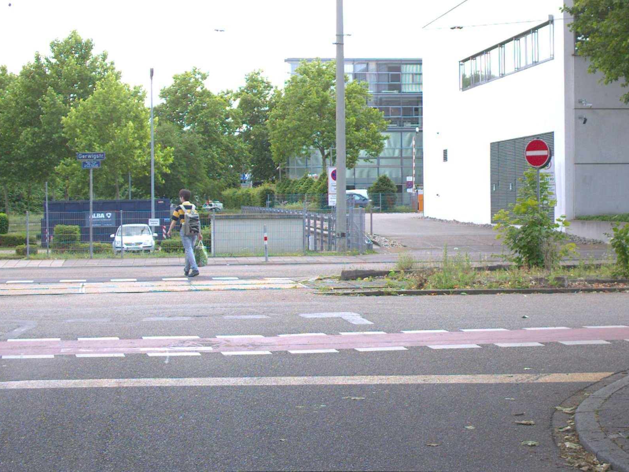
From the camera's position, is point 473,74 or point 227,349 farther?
point 473,74

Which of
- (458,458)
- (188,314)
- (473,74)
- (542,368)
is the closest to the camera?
(458,458)

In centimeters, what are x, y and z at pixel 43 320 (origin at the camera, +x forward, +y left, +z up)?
(1718, 344, -107)

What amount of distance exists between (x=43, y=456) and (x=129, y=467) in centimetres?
63

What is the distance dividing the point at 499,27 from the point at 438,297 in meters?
36.3

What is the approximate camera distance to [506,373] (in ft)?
39.5

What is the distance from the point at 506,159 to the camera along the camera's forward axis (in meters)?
55.0

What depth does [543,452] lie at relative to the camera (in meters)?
8.45

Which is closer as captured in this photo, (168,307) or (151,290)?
(168,307)

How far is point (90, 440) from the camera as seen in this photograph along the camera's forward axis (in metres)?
8.56

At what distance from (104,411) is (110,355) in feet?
11.5

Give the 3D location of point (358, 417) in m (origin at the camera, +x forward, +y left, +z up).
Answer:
(9.64, -0.31, -1.29)

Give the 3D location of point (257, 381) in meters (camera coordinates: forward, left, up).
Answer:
(11.42, 0.48, -1.22)

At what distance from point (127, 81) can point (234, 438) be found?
69.1 meters

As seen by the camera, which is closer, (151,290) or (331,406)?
(331,406)

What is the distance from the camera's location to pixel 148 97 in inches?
2994

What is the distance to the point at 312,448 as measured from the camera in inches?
334

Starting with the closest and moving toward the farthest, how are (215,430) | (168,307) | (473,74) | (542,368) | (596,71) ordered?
1. (215,430)
2. (542,368)
3. (168,307)
4. (596,71)
5. (473,74)

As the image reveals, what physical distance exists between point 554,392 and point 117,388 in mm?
3545

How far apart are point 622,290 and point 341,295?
4.57 m

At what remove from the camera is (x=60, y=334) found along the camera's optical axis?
15235 mm

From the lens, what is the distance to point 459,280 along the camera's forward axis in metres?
22.7

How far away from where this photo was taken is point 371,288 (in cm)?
2381
